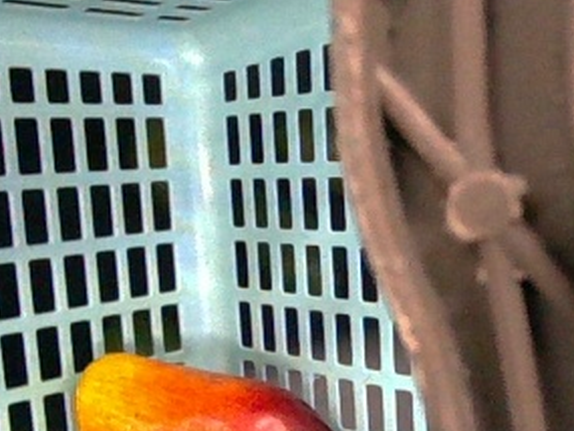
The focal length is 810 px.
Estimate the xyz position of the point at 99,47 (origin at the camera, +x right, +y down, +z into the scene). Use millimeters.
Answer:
(-72, -66, 336)

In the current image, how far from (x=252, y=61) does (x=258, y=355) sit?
4.71 inches

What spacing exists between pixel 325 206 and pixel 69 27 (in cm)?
12.3

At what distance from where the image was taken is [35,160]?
0.327m

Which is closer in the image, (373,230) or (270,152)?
(373,230)

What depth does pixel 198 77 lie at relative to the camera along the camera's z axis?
1.154 ft

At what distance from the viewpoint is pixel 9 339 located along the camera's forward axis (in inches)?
12.78

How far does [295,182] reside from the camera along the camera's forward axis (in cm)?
31.4

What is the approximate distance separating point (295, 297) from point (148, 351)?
0.238ft

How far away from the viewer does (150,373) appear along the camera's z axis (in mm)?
320

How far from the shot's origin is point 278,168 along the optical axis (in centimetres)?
32.1

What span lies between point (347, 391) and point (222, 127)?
12.3 cm

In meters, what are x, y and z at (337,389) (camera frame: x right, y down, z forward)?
(0.019, 0.066, 0.302)

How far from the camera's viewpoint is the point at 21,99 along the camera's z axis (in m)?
0.326

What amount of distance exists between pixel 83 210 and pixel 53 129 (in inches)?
1.29

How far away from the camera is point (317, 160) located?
305 millimetres

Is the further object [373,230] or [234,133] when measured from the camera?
[234,133]

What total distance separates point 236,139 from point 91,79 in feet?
0.199

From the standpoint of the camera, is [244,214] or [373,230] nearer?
[373,230]

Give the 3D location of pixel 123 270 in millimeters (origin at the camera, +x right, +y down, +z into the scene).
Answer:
(-65, 23, 339)

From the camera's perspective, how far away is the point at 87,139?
0.336 metres
